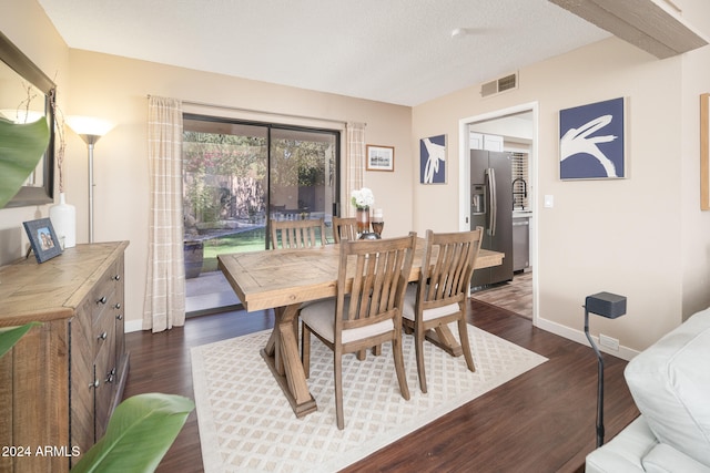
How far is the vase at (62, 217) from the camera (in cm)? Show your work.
Opposite edges: (62, 192), (62, 248)
Physical size ≈ 35.6 cm
Size in pixels = 248 − 192 = 56 px
Focal length ≈ 340 px
Depth = focal length × physical size / size in pixels = 340 × 35.6 / 56 = 216.1 cm
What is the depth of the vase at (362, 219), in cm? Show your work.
Opposite edges: (361, 207), (361, 234)
Physical size ≈ 22.6 cm
Size in pixels = 234 − 207 = 27 px
Depth = focal length × physical size / size in pixels = 340 × 22.6 / 27 = 284.6 cm
